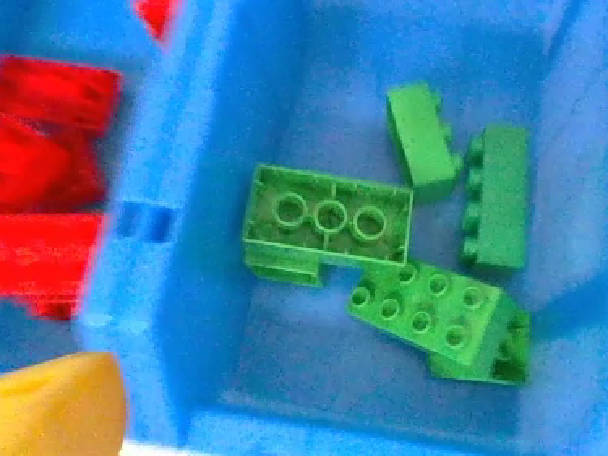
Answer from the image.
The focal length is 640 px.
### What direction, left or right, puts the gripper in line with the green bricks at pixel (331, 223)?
left

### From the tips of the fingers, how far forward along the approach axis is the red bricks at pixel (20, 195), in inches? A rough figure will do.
6 in

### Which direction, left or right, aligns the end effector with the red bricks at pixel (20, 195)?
left

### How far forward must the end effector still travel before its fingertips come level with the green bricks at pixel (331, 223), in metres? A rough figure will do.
0.15 m

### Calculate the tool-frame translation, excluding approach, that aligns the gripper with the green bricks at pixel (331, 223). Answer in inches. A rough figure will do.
1 in to the left, 3 in down

